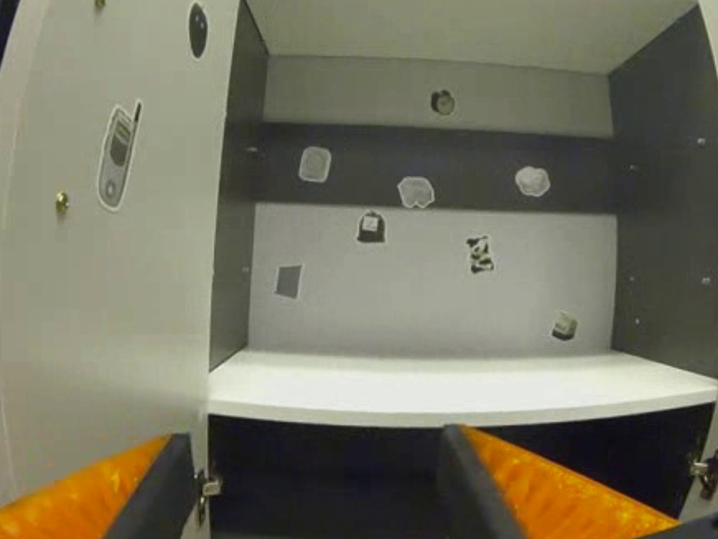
> what depth is the point at <674, 388> at
43.2 centimeters.
> Let me check the distance from the point at <289, 371> to the point at <545, 449>.
40.0 centimeters.
> Does the gap between the lens and the point at <121, 516> exceed 5 centimeters?
Yes.
> Which of these two is further from the camera: the point at <274, 126>, the point at <289, 371>?
The point at <274, 126>.
> Please report the distance between the lens and the point at <346, 327>.
68.6 centimeters.
> Estimate depth: the point at <504, 304>.
69.1 centimeters.
> What's the depth of the point at <545, 449> in this frame?
67.7 centimeters.
